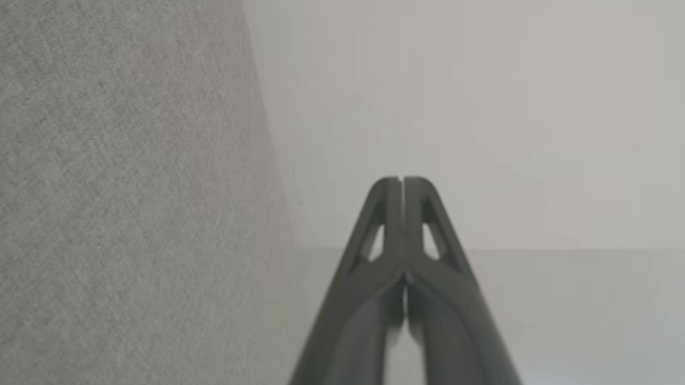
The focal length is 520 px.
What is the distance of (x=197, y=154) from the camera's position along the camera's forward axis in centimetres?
31.1

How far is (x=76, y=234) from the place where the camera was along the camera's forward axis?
0.710 ft

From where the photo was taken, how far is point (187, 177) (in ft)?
0.99

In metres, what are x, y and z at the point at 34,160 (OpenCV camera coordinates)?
(-0.106, -0.012, 0.192)

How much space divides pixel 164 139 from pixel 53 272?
8.8 cm

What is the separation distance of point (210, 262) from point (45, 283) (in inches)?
5.33

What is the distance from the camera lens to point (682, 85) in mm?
522

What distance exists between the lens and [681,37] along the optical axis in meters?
0.49

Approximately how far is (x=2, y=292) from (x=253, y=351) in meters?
0.26

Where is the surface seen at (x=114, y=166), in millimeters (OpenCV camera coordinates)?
(-97, -12, 235)

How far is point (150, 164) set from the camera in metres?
0.26

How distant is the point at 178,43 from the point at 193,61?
0.063 ft

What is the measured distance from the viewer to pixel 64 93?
0.666ft

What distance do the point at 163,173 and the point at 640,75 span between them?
0.50m

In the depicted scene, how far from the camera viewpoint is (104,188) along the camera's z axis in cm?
23.1

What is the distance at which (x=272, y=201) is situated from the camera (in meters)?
0.47

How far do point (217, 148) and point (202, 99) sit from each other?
3.7 cm

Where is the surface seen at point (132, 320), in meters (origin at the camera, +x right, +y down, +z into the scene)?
(-0.094, 0.056, 0.259)
